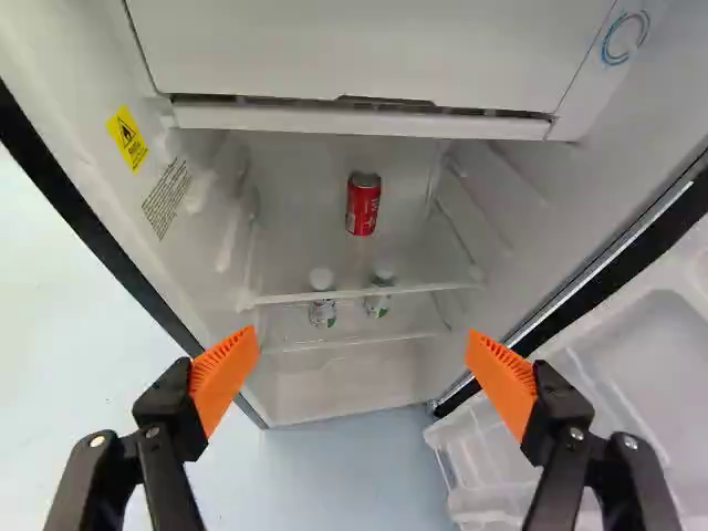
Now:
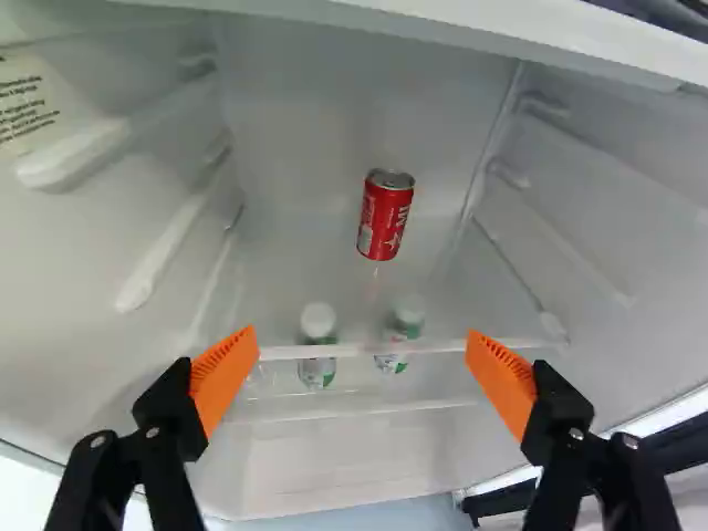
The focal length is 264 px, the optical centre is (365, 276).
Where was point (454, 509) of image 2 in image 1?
[429, 415]
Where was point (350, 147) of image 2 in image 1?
[336, 151]
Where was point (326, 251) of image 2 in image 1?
[323, 230]
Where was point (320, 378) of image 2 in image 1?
[325, 320]
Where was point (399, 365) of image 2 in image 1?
[381, 310]
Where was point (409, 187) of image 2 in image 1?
[377, 185]
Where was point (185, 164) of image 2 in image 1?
[231, 181]
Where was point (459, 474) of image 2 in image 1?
[430, 388]
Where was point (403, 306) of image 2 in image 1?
[380, 267]
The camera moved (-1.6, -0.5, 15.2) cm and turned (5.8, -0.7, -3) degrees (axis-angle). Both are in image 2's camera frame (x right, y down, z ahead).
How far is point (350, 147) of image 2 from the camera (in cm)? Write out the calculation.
Match in image 1: (336, 151)
Lens distortion: small
With the camera's turn undone = (336, 151) rotated by (-5.8, 0.7, 3) degrees = (346, 181)
Shift in y = 181 - 147 = 34 px
Pixels from centre = 181 - 276 = -95 px
Depth = (focal length * move down - pixels from centre * move ahead) / shift = (264 * (-0.5) - (-95) * 15.2) / 34 = (-132 - (-1444)) / 34 = 1312 / 34 = 38.6 cm
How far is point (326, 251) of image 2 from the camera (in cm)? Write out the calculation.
Match in image 1: (323, 230)
Lens distortion: small
With the camera's turn undone = (323, 230) rotated by (-5.8, 0.7, 3) degrees = (329, 255)
Shift in y = 255 - 251 = 4 px, too small to triangulate
Depth by eye: about 47.5 cm
